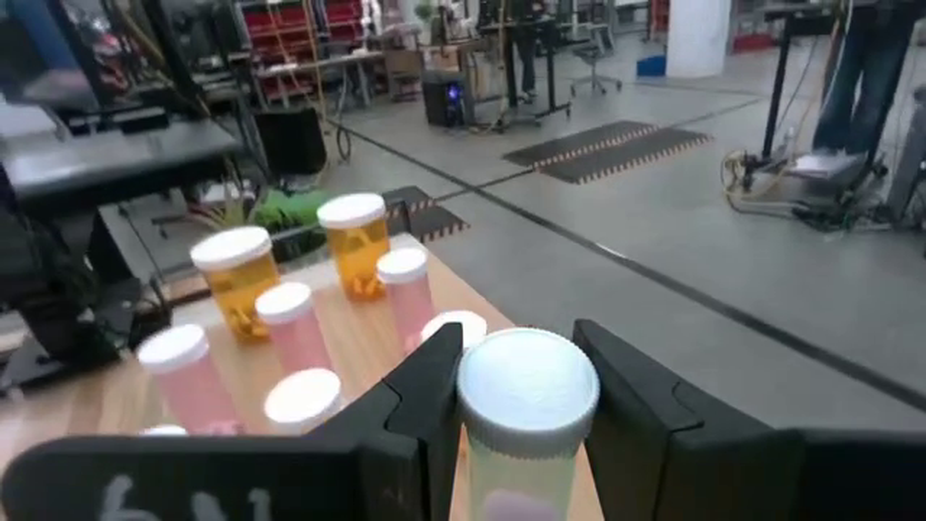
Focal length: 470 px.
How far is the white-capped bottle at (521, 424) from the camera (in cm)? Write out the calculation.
Actual span ≈ 2.2 cm
Edges: (463, 424), (591, 424)
Apparent span = 591 - 463 = 128 px
Depth = focal length × actual span / apparent span = 470 × 2.2 / 128 = 8.1 cm
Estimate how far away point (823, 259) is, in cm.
197.8
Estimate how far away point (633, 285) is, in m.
1.998
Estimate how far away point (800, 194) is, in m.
2.420
